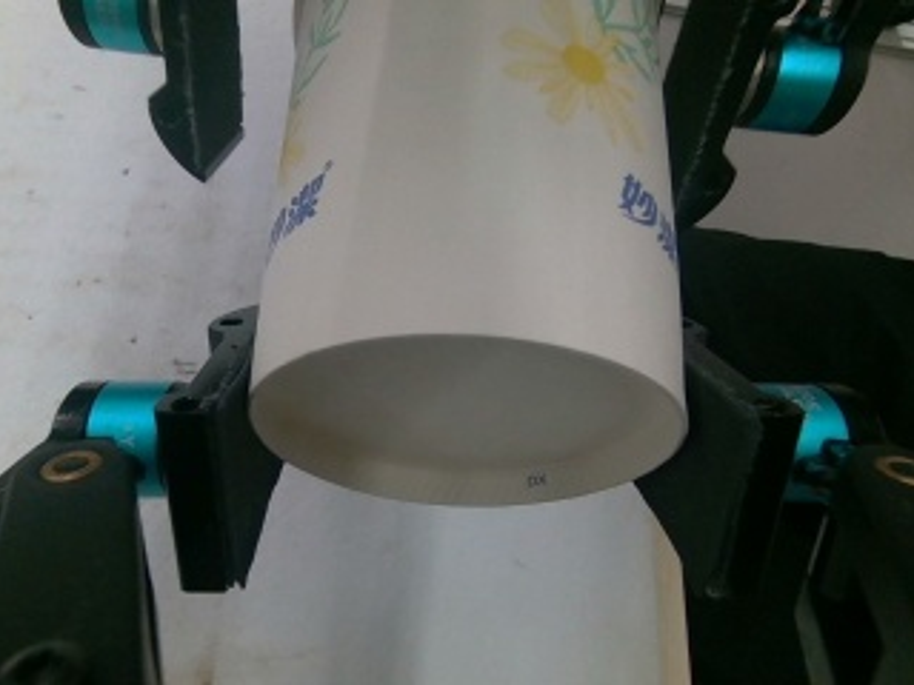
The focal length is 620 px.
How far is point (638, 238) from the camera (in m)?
0.069
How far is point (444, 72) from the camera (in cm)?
6.7
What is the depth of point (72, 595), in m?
0.052
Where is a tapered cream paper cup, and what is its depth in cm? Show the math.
Location: (466, 378)
Opposite edges: (272, 252), (675, 252)
Size in the image = 675 - 272 = 403 px
Actual size ~ 4.8 cm
Depth = focal length * actual size / size in the image = 620 * 4.8 / 403 = 7.4 cm
